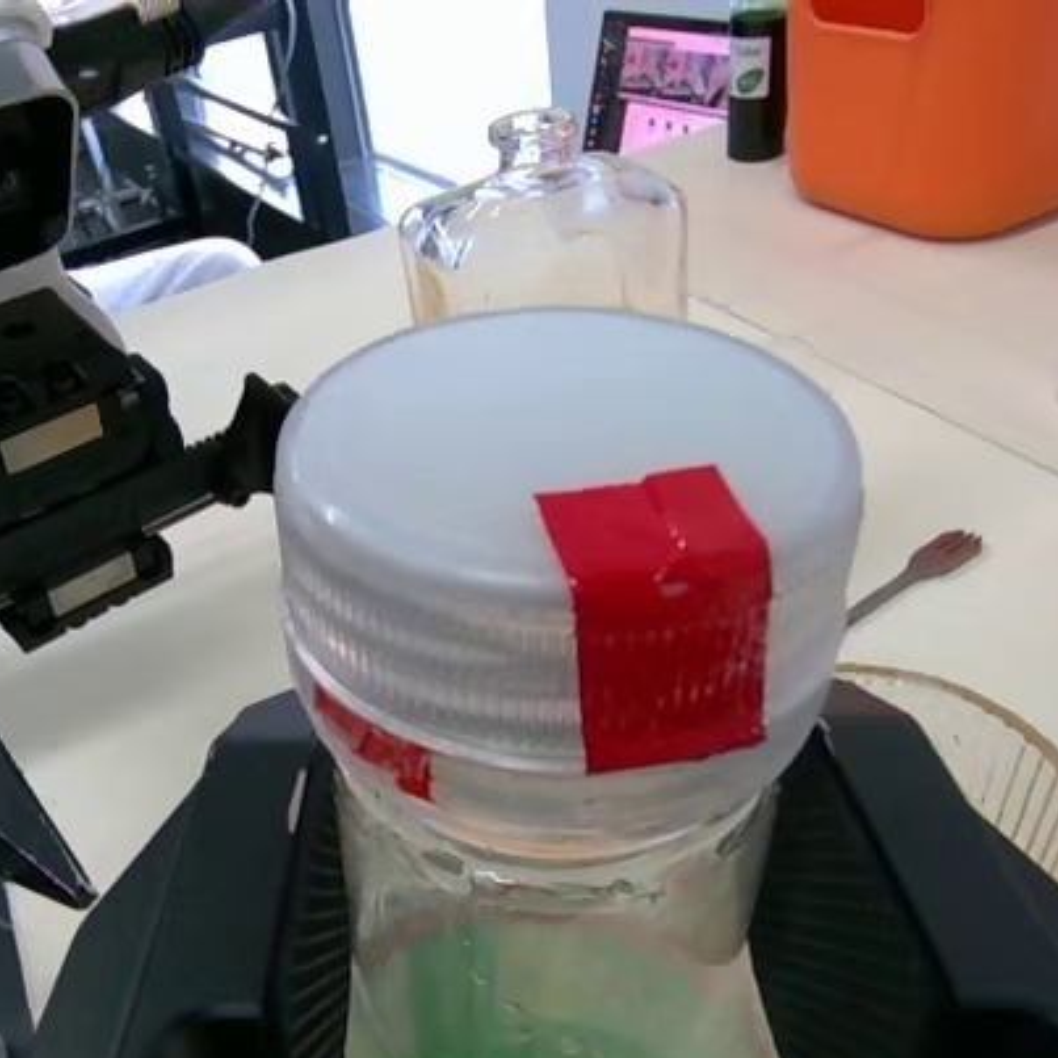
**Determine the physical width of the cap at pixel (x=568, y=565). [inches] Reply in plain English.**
The width of the cap at pixel (x=568, y=565) is 1.3 in.

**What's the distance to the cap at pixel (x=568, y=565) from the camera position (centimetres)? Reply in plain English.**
Along the camera's viewing axis, the cap at pixel (x=568, y=565) is 5.5 cm out.

